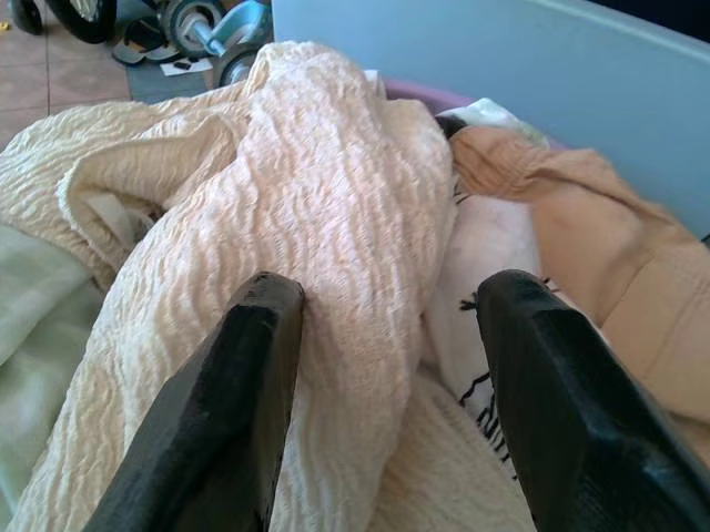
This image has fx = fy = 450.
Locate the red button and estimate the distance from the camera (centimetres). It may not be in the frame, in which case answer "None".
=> None
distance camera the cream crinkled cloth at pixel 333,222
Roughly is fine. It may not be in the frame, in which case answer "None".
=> 11 cm.
